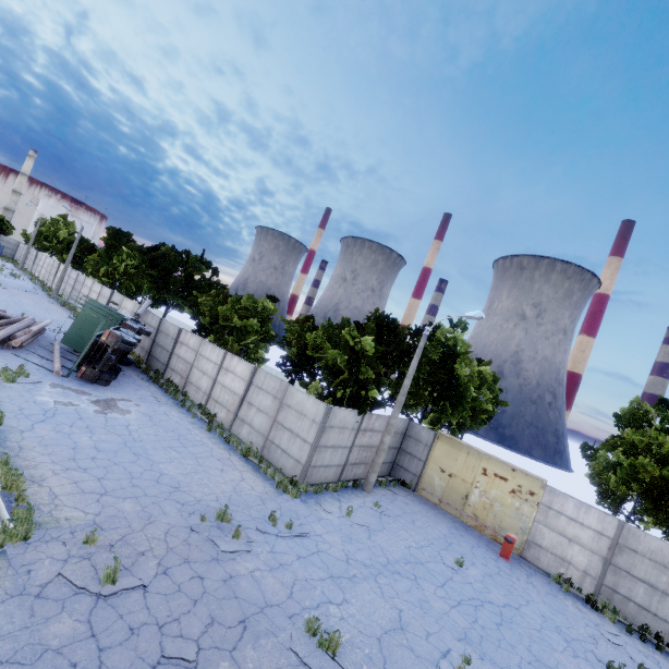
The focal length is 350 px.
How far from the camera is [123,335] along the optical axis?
60.4 ft

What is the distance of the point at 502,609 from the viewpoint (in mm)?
11745

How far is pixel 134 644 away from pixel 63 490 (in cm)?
500

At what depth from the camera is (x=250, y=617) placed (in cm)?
752

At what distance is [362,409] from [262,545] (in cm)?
825

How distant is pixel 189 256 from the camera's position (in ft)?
111

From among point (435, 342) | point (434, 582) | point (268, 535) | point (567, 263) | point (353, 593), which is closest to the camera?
point (353, 593)

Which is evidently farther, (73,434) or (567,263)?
(567,263)

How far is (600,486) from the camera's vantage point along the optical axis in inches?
884

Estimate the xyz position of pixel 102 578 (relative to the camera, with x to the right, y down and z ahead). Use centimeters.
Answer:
(-462, 488, 684)

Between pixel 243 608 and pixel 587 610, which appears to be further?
pixel 587 610

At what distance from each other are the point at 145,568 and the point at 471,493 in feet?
54.1

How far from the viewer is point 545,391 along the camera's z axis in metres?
77.1

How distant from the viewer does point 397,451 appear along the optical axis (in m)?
21.7

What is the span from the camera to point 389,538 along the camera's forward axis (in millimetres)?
13598

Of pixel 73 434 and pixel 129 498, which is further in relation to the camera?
pixel 73 434

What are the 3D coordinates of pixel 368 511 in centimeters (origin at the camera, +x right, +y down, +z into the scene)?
(151, 788, 1537)

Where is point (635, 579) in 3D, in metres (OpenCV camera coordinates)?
(12.48, 10.18, 14.50)

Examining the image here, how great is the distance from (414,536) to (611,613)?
28.2 ft

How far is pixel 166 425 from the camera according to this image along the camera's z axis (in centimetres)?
1608

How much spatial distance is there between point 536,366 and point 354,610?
8251cm

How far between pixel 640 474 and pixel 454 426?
11.3 meters

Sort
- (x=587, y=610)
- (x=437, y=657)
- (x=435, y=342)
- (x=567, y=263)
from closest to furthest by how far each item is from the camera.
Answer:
(x=437, y=657)
(x=587, y=610)
(x=435, y=342)
(x=567, y=263)
